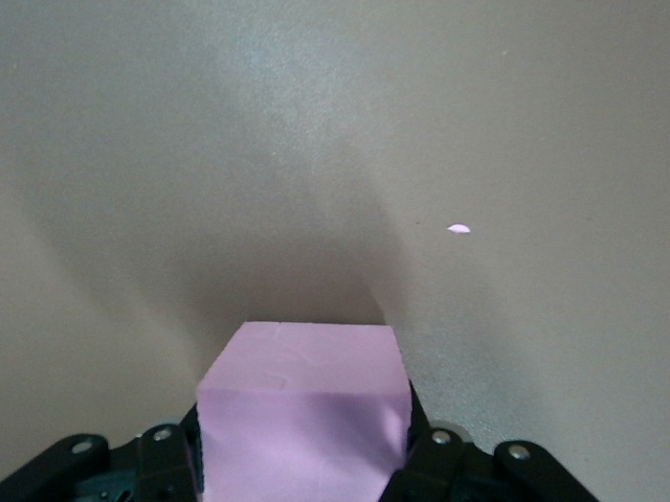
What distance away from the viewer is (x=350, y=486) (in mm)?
123

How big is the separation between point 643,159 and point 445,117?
0.09 metres

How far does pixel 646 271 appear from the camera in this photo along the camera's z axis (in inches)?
6.99

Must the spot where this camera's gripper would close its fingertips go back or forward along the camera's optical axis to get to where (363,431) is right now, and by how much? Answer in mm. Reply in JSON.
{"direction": "back", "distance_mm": 43}

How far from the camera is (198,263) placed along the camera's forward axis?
0.576ft

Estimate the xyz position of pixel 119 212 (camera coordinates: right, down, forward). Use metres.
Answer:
(-0.093, -0.018, 0.173)

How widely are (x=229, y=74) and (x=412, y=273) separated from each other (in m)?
0.11

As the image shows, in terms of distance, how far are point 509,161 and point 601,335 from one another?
0.292ft

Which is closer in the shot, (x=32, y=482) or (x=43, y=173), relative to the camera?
(x=32, y=482)

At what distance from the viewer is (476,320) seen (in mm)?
180

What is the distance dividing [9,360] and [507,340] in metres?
0.22

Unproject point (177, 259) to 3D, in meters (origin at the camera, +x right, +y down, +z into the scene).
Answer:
(-0.070, 0.002, 0.175)

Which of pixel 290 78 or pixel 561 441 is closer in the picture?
pixel 290 78

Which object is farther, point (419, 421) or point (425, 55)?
point (425, 55)

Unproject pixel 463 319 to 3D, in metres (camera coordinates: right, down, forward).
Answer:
(0.055, 0.028, 0.180)

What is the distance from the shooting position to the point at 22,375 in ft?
0.59

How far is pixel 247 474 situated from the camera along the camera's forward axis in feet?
0.40

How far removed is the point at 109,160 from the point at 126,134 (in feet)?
0.04

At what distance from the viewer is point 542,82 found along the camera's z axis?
167 millimetres

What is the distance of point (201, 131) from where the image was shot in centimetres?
16.9

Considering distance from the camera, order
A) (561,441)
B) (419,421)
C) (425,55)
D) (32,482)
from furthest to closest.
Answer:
(561,441) > (425,55) > (419,421) > (32,482)

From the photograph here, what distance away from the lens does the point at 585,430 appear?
18.7cm

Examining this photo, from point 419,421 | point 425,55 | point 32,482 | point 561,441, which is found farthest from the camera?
point 561,441

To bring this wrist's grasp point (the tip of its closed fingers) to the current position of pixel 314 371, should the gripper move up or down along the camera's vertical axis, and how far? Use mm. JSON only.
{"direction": "up", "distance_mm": 24}

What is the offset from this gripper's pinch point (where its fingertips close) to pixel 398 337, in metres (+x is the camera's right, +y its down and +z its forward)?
(0.037, -0.026, 0.016)

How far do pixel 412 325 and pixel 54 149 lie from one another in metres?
0.17

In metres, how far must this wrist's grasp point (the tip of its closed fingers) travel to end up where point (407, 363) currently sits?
0.05
